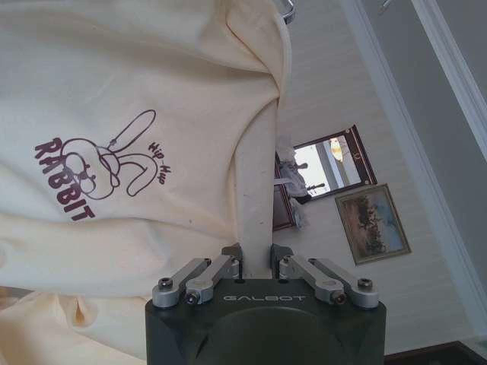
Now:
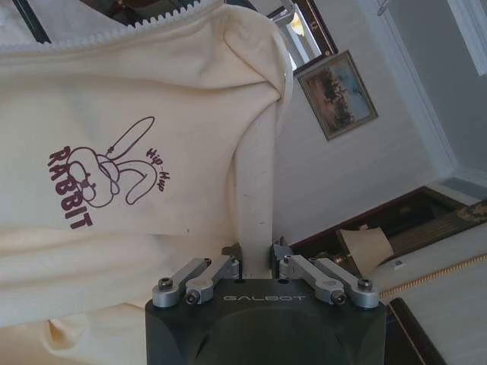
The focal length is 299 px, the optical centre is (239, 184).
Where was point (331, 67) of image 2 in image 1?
[368, 195]
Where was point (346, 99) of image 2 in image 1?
[380, 229]
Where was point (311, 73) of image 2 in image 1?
[348, 197]
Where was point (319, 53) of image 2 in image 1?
[359, 181]
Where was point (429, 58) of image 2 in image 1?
[467, 208]
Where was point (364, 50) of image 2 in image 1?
[402, 187]
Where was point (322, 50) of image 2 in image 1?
[362, 179]
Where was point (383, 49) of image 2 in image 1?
[421, 190]
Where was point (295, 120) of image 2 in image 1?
[326, 237]
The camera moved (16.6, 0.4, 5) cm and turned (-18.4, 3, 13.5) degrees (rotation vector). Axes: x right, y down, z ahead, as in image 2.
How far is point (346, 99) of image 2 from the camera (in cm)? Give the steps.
Match in image 1: (380, 229)
Lens distortion: small
With the camera's turn undone = (380, 229) rotated by (18.4, -3, -13.5) degrees = (359, 101)
Parallax in x = 359 - 346 = 13 px
Pixels from centre = 359 - 239 = 120 px
Depth = (focal length * move right - pixels from centre * move ahead) / parallax = (299 * 16.6 - 120 * 5) / 13 = (4963.4 - 600) / 13 = 4363.4 / 13 = 335.6 cm
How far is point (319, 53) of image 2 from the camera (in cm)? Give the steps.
Match in image 1: (359, 181)
Lens distortion: small
With the camera's turn undone = (359, 181) rotated by (18.4, -3, -13.5) degrees = (333, 55)
Parallax in x = 333 - 319 = 14 px
Pixels from centre = 333 - 239 = 94 px
Depth = (focal length * move right - pixels from centre * move ahead) / parallax = (299 * 16.6 - 94 * 5) / 14 = (4963.4 - 470) / 14 = 4493.4 / 14 = 321.0 cm
